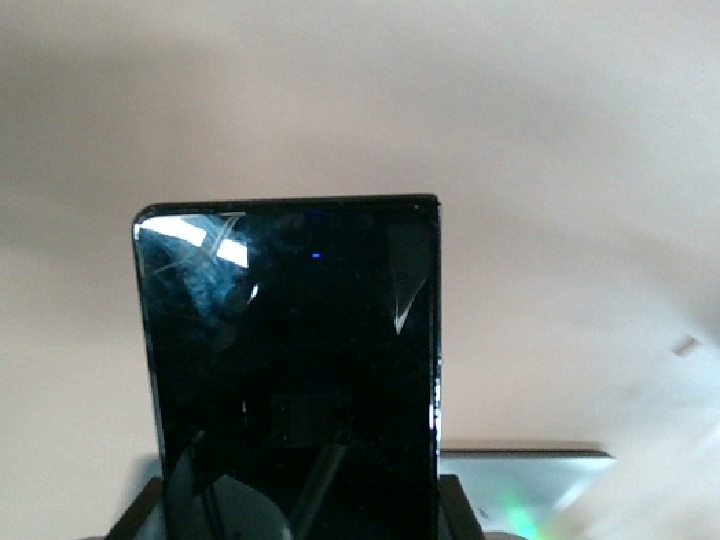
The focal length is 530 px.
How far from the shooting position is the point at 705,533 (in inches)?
46.64

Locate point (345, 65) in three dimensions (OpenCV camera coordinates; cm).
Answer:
(-0.7, -9.4, 24.8)

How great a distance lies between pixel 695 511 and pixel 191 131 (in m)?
1.219

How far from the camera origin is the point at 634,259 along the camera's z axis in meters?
0.426

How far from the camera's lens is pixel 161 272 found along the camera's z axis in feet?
0.407

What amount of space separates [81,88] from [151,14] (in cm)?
4.2

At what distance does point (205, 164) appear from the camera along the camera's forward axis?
0.253 meters

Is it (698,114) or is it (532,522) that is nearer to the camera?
(698,114)

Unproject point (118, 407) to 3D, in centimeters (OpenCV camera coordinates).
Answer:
(-15.4, 8.8, 33.0)

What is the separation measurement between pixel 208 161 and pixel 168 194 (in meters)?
0.025

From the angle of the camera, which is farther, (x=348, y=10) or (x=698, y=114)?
(x=698, y=114)

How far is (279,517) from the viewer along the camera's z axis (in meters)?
0.138

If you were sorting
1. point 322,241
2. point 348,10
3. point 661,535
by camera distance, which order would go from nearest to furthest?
point 322,241
point 348,10
point 661,535

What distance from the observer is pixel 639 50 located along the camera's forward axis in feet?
0.993

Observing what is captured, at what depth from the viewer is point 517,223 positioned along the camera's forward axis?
35.4 centimetres

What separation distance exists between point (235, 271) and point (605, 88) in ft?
0.889

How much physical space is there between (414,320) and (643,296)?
16.09 inches

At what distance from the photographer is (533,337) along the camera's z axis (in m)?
0.446

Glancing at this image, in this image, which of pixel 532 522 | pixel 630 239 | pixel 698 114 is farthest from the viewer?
pixel 532 522

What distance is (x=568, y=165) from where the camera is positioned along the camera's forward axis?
0.338 m

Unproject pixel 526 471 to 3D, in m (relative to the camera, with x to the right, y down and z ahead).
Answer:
(0.185, 0.225, 0.589)

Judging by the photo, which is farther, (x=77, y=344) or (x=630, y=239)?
(x=630, y=239)

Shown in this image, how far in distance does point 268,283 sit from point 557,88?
9.42 inches
